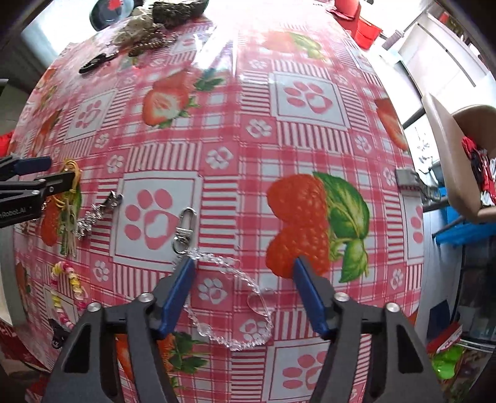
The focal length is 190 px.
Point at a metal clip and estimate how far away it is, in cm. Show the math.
Position in the image: (183, 237)
Endpoints: (178, 253), (190, 207)
Apparent size = √((190 − 178)² + (253 − 207)²) = 48 px
True size ≈ 3.4 cm
Depth = focal length × true size / apparent size = 190 × 3.4 / 48 = 13.5 cm
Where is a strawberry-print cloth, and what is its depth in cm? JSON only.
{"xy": [278, 94], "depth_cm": 15.2}
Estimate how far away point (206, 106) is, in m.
0.149
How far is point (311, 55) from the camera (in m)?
0.169
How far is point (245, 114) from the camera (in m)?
0.146
